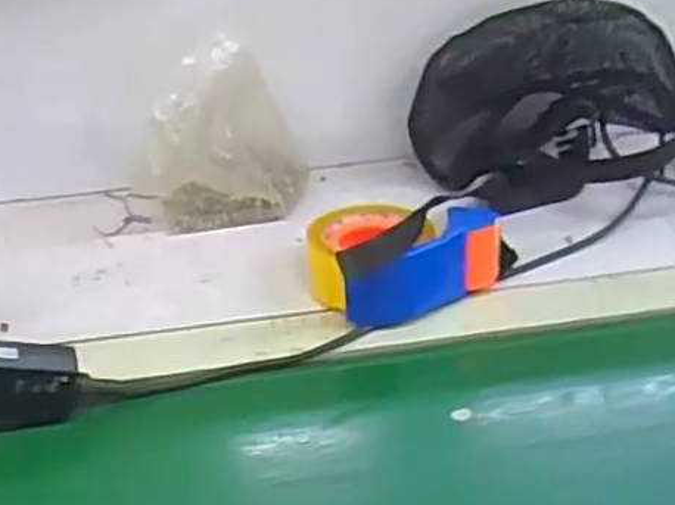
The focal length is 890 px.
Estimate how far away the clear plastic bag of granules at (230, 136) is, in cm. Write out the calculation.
Opposite edges: (220, 39), (220, 229)
Real size ~ 17.3 cm
Size in pixels = 229 - 39 = 190 px
Distance = focal length * real size / size in pixels = 890 * 17.3 / 190 = 81.0 cm
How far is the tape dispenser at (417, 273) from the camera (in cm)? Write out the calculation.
Opposite edges: (308, 265), (501, 265)
Real size ~ 16.3 cm
Size in pixels = 501 - 308 = 193 px
Distance = focal length * real size / size in pixels = 890 * 16.3 / 193 = 75.2 cm
